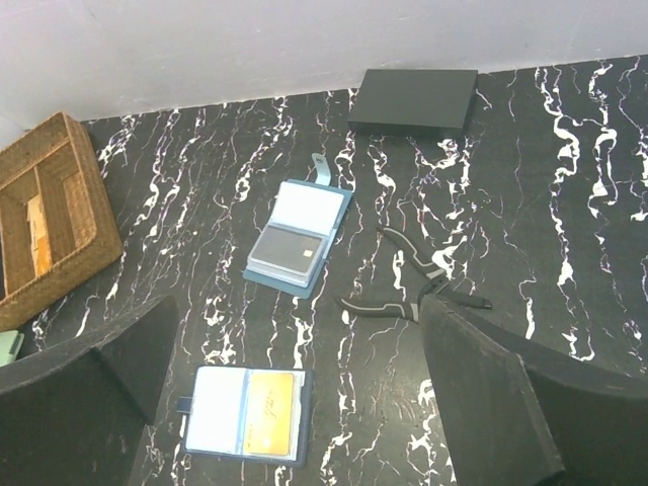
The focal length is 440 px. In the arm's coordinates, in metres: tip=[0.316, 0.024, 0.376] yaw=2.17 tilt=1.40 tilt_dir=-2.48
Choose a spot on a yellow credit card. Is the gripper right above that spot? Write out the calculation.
Yellow credit card: pixel (271, 385)
Spot straight below the gripper: (417, 429)
Offset right in the image: about -0.159 m
Offset up in the image: about 0.055 m
Image right, in the arm's axes = (cos(yaw), sin(yaw)) = (cos(2.17), sin(2.17)) = (-0.564, 0.826)
Image up, in the arm's axes = (-sin(yaw), cos(yaw)) = (-0.826, -0.564)
Move = offset right * image right + offset up * image up = -0.159 * (-0.564, 0.826) + 0.055 * (-0.826, -0.564) = (0.044, -0.162) m
Goal = tip + move = (0.316, 0.024) + (0.044, -0.162) = (0.360, -0.138) m
Distance to move = sqrt(0.044^2 + (-0.162)^2) = 0.168 m
Lined up (within 0.02 m)? 0.168 >= 0.02, so no
